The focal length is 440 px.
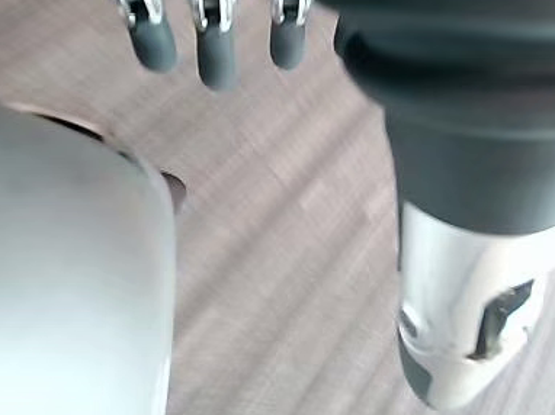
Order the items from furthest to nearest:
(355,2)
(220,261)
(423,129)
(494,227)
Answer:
1. (220,261)
2. (494,227)
3. (423,129)
4. (355,2)

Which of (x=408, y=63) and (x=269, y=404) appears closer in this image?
(x=408, y=63)

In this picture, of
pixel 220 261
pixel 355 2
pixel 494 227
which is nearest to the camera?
pixel 355 2

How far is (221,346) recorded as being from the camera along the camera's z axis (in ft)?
2.278

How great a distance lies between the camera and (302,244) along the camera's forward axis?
0.784 meters

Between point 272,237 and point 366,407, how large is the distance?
377mm

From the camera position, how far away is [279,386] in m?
0.748

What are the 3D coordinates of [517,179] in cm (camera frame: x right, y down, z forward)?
(4.6, -0.5, 8.2)

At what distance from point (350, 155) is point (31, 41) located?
564 millimetres

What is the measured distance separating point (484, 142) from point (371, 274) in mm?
819

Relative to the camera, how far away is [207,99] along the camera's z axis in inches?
27.07

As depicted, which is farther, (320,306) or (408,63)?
(320,306)

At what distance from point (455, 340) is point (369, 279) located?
689 millimetres

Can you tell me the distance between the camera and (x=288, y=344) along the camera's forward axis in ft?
2.492

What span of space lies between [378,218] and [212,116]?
0.401m

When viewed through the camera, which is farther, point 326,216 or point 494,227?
point 326,216

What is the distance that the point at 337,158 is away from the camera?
83.6 cm

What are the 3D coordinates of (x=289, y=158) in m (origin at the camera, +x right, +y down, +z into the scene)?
(0.022, -0.088, 0.775)

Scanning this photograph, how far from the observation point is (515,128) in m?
0.065

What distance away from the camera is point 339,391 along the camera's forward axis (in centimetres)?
81.4

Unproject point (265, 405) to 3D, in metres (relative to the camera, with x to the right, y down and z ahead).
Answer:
(-0.020, 0.316, 0.733)

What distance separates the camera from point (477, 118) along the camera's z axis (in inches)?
2.55

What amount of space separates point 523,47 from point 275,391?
2.490 feet
